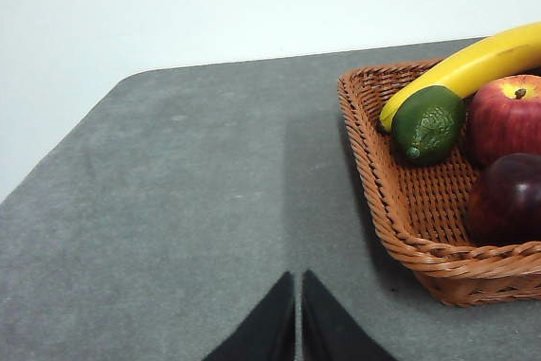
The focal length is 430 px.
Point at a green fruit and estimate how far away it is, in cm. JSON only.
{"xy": [429, 118], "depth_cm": 34.0}
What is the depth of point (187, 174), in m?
0.415
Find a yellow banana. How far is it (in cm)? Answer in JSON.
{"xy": [517, 49], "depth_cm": 37.7}
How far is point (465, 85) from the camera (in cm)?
39.5
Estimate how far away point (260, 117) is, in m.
0.514
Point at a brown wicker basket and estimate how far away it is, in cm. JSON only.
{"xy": [417, 203], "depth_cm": 32.8}
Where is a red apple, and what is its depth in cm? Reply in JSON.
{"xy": [515, 114], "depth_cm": 30.8}
